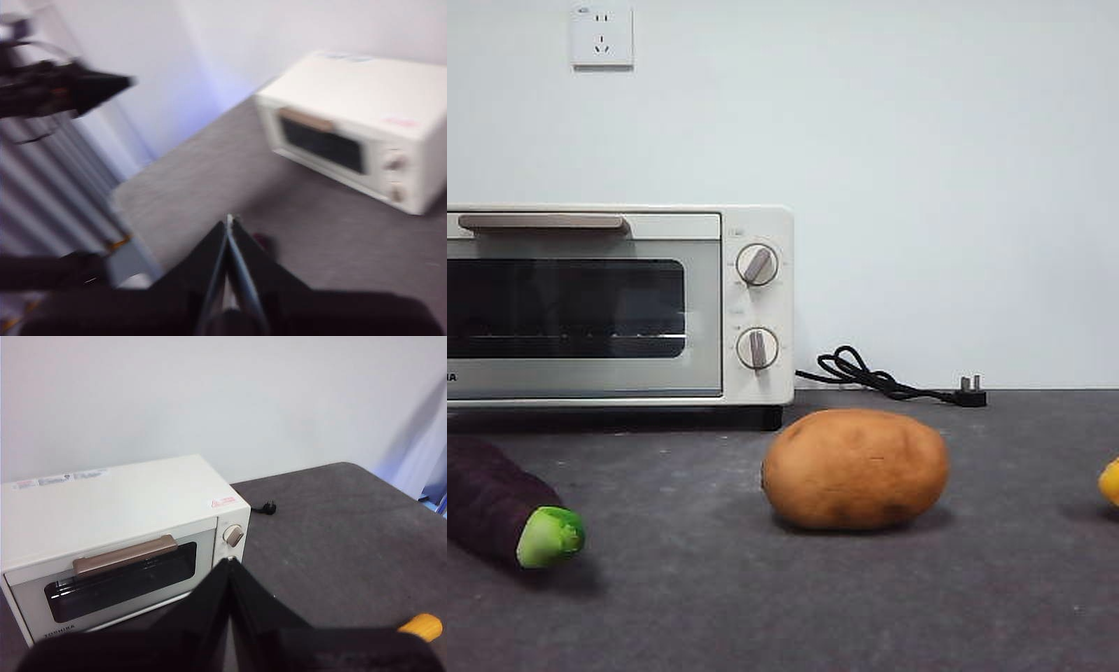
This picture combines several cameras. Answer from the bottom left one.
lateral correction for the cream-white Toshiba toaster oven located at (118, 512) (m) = left: 0.169
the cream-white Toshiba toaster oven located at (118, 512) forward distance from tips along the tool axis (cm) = 34.4
